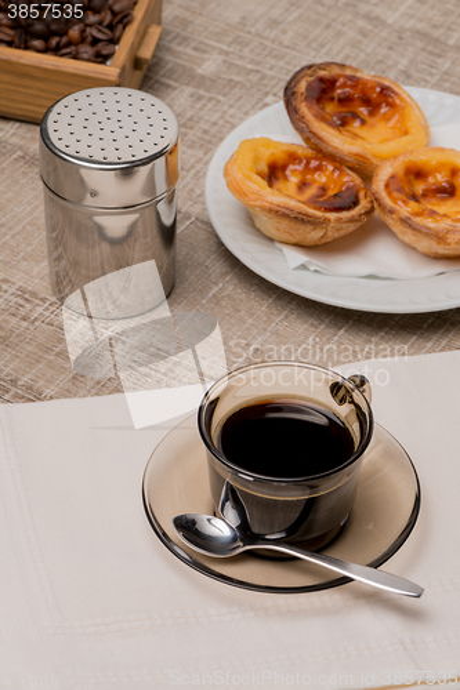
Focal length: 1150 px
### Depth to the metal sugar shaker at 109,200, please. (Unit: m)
0.53m

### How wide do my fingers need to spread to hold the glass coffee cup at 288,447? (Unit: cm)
7cm

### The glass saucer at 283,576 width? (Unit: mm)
106mm

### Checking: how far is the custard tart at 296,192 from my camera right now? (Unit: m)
0.62m

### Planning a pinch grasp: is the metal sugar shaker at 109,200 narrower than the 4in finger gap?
Yes

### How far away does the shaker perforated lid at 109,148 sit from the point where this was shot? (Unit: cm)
53cm

